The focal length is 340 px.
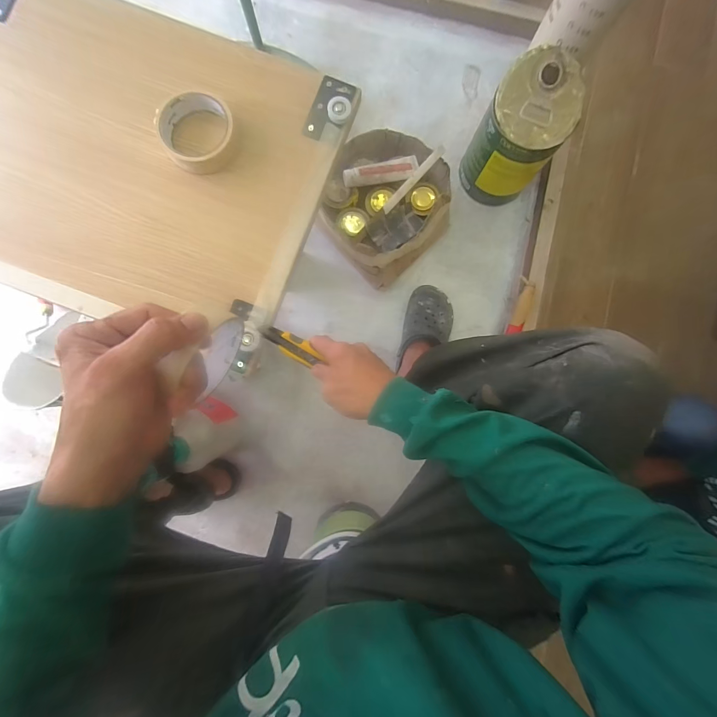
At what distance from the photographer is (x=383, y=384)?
345mm

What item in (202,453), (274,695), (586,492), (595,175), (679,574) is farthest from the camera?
(595,175)

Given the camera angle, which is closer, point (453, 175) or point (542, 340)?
point (542, 340)

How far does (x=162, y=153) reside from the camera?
0.42 m

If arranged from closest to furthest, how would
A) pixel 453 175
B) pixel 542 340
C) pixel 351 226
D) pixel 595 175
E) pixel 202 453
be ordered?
pixel 542 340 < pixel 202 453 < pixel 351 226 < pixel 453 175 < pixel 595 175

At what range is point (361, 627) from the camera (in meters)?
0.29

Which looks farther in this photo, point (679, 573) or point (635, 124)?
point (635, 124)

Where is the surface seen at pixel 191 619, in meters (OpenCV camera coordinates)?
(-0.175, 0.274, 0.352)

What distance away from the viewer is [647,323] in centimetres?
113.1

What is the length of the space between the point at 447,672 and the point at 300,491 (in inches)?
21.91

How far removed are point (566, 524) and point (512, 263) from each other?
677 mm

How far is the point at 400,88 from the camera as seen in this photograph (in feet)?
2.70

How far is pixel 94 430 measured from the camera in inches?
7.59

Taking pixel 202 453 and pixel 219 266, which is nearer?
pixel 219 266

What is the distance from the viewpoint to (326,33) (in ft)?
2.69

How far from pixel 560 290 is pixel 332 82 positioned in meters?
0.99

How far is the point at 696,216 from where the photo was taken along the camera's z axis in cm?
106.2

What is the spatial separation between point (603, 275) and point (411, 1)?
99.3 centimetres

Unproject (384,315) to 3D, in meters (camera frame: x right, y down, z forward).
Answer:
(0.061, -0.101, 0.778)

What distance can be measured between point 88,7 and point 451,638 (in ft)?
2.67

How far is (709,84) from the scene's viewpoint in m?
1.21

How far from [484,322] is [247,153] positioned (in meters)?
0.58

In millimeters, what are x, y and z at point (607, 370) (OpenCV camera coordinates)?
(220, 10, 296)
